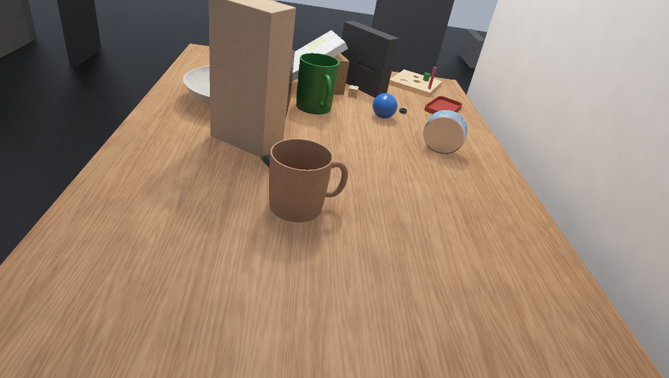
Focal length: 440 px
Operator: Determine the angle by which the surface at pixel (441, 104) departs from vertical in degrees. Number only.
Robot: 89
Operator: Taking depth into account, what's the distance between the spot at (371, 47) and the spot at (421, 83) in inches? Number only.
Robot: 8.3
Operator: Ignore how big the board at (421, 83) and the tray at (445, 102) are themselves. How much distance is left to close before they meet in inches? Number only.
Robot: 0.9
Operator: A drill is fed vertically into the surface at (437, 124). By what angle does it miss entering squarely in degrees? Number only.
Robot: 90
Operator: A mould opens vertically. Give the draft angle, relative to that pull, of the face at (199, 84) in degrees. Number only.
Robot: 50
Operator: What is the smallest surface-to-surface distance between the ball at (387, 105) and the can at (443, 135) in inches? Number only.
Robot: 3.8
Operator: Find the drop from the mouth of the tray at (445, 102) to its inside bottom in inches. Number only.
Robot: 0.4
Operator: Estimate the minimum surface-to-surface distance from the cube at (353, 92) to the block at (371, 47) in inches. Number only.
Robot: 1.2
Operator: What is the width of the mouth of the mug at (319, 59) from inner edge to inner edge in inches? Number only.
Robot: 3.2
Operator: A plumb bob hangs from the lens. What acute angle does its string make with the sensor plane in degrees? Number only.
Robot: 34
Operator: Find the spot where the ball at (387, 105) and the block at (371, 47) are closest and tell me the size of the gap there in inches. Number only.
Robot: 3.0
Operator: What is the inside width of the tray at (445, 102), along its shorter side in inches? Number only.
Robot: 2.4
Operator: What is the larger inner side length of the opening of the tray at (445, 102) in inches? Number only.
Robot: 4.1
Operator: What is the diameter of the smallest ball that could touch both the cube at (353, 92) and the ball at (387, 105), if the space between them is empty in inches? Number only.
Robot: 3.2
